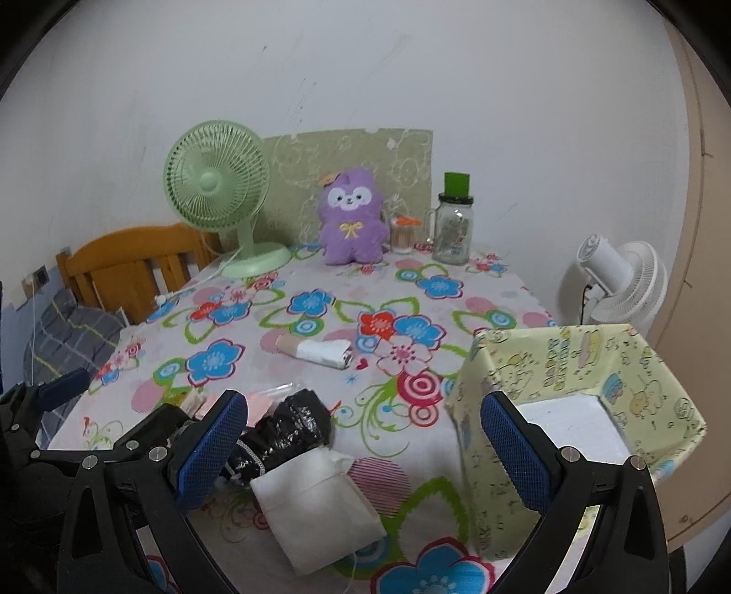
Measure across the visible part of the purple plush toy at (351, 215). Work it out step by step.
True size ≈ 12.8 cm
Edge pixels: (319, 217), (380, 214)
Size in the image = √((380 − 319)² + (217 − 214)²) = 61 px
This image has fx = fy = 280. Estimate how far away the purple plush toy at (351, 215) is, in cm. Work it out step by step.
Depth = focal length × true size / size in the image = 280 × 12.8 / 61 = 58.8 cm
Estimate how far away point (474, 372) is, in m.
0.192
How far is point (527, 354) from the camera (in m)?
0.205
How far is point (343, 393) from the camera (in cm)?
28.5
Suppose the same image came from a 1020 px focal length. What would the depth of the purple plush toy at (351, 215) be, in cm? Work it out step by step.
Depth = focal length × true size / size in the image = 1020 × 12.8 / 61 = 214.0 cm
